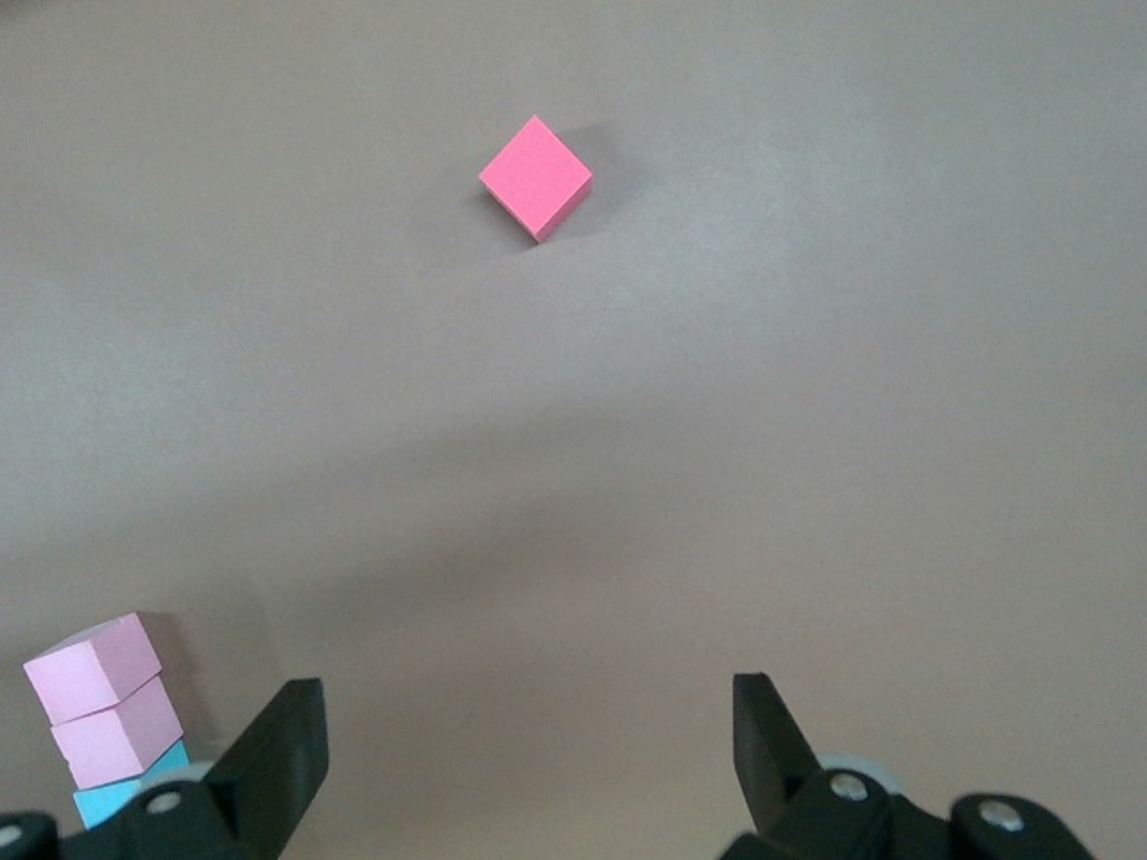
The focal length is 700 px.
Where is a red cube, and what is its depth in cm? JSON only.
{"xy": [536, 178], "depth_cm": 49.5}
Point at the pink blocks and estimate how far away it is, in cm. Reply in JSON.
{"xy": [95, 667], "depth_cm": 55.4}
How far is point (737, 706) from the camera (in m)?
0.159
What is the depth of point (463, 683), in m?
0.626
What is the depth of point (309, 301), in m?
0.576
